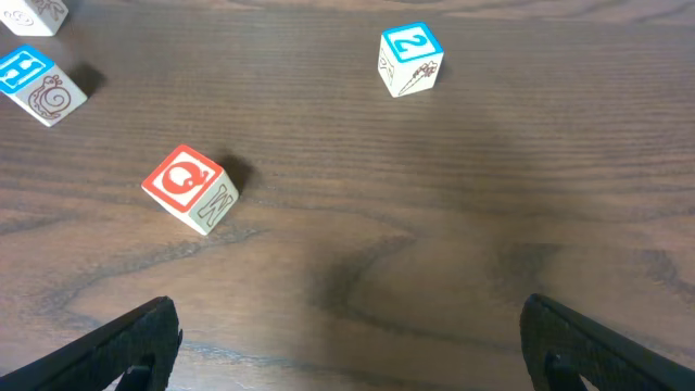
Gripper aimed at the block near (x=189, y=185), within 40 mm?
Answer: no
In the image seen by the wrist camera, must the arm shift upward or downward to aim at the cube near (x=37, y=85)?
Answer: up
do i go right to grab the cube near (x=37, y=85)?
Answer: no
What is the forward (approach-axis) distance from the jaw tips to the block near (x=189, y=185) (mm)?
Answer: 85
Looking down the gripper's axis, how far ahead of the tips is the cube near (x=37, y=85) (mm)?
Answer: 139
